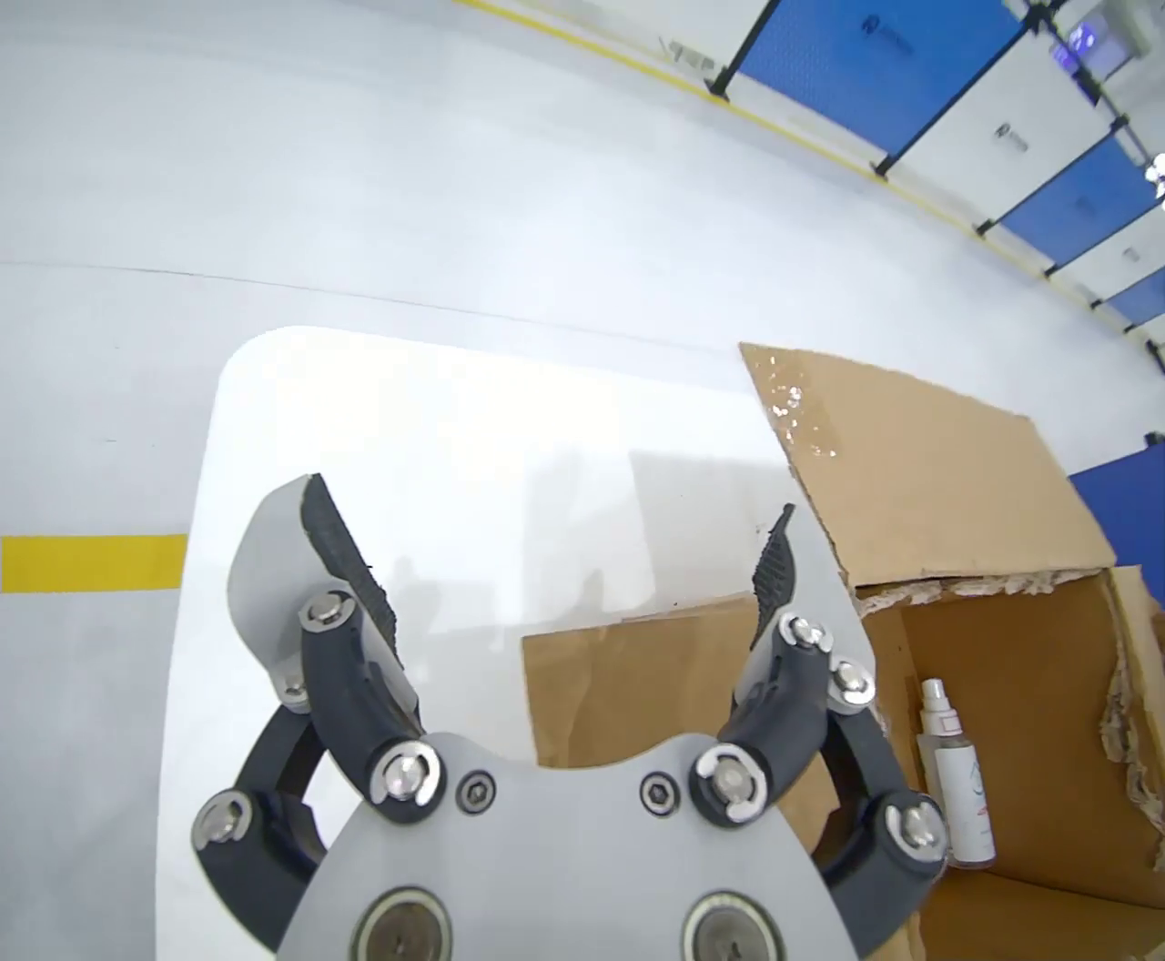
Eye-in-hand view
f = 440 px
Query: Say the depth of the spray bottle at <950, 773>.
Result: About 31.5 cm
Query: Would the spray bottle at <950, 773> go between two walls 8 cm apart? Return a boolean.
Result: True
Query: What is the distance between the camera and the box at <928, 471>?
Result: About 19.9 cm
